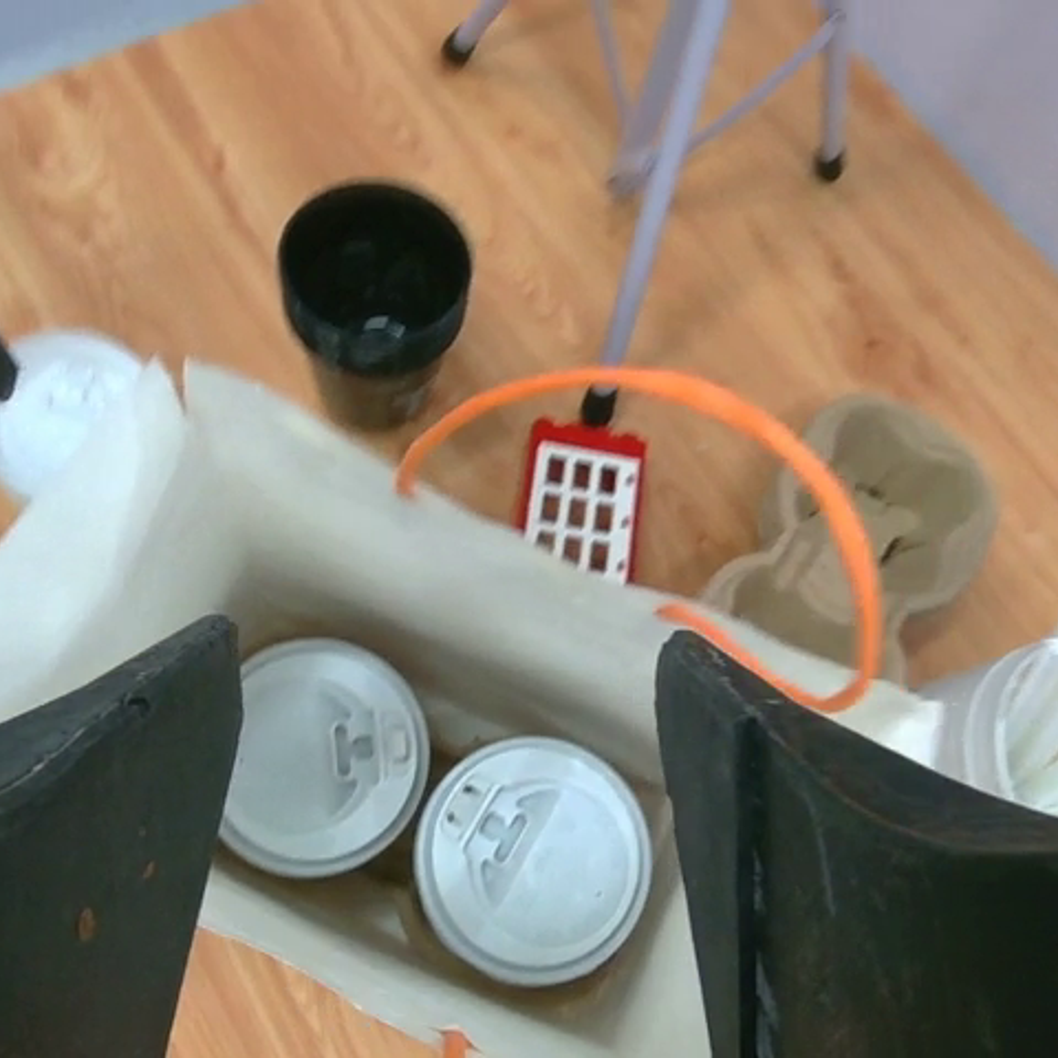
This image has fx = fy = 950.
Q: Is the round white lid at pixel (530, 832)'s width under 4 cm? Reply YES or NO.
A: NO
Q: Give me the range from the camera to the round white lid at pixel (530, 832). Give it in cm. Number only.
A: 35.6
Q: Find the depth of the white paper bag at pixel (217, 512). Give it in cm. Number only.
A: 29.2
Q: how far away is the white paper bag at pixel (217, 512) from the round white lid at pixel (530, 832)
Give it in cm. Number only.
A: 16.8
